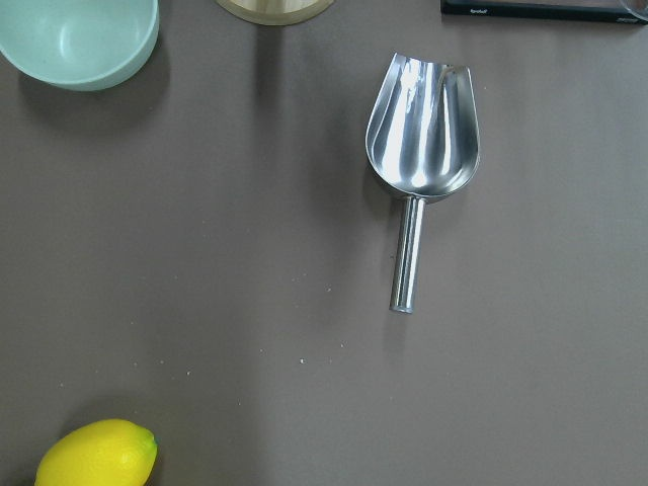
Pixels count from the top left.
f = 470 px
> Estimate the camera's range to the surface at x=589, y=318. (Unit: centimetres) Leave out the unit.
42.3
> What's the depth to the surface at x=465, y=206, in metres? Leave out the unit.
0.430
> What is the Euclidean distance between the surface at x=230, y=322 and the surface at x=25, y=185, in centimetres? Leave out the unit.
21.8
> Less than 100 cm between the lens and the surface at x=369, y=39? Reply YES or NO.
YES
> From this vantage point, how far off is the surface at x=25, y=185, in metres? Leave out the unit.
0.413
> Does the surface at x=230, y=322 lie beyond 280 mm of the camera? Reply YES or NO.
YES
